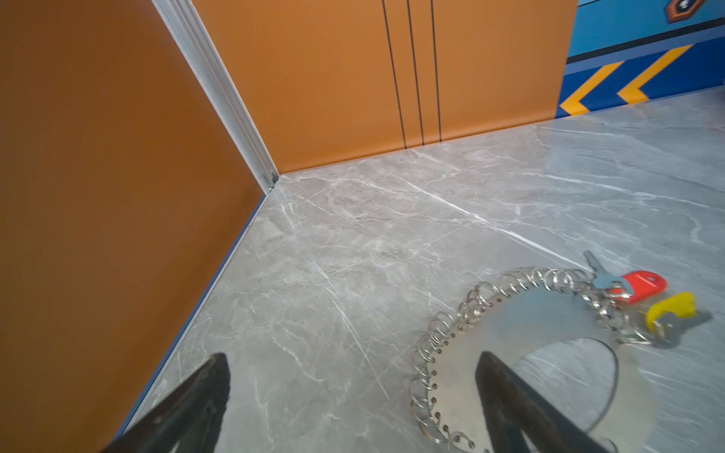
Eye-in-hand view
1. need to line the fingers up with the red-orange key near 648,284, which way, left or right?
The red-orange key near 648,284? right.
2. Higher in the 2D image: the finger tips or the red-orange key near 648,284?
In the 2D image, the red-orange key near 648,284 appears higher than the finger tips.
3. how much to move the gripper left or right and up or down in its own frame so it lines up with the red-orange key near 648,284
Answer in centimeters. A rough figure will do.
The gripper should go 26 centimeters to the right and 6 centimeters down.
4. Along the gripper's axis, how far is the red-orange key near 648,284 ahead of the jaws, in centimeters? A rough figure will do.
Close to 11 centimeters.
